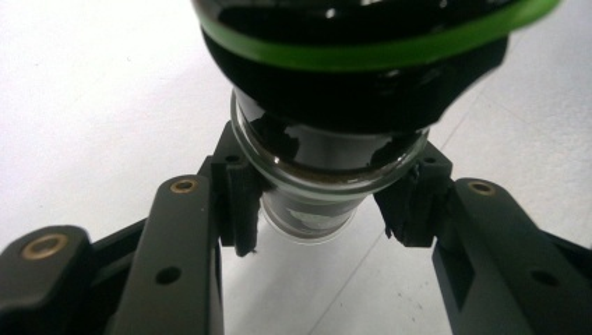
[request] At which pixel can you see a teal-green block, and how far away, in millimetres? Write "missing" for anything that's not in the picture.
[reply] missing
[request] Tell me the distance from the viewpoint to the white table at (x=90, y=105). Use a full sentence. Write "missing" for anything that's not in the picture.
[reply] The range from the camera to the white table at (x=90, y=105) is 185 mm.
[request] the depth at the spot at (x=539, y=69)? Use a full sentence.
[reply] The camera is separated from the spot at (x=539, y=69) by 230 mm.
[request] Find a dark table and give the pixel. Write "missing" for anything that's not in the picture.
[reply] missing
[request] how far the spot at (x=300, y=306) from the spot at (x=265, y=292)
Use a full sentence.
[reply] The vector from the spot at (x=300, y=306) to the spot at (x=265, y=292) has a length of 19 mm.
